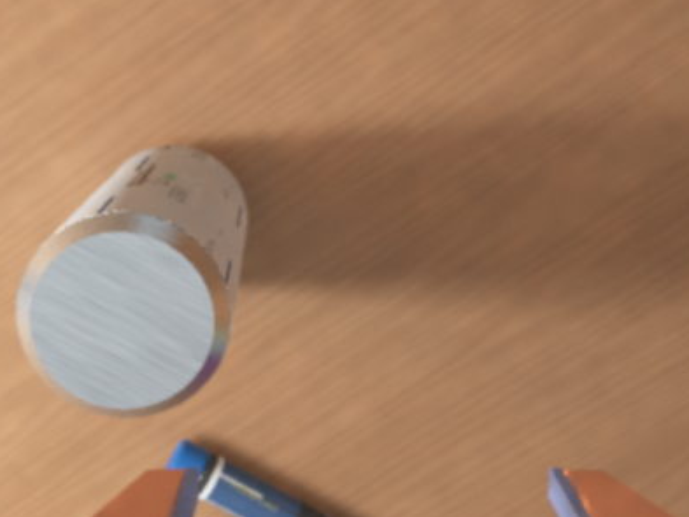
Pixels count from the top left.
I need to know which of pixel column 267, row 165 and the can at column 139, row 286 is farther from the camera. Pixel column 267, row 165
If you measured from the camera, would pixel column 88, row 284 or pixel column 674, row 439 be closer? Pixel column 88, row 284
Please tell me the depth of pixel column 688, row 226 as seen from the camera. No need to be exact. 0.40 metres
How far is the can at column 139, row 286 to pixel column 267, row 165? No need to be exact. 0.14 metres
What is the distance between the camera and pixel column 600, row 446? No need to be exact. 0.41 metres
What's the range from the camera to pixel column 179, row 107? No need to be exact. 0.37 metres
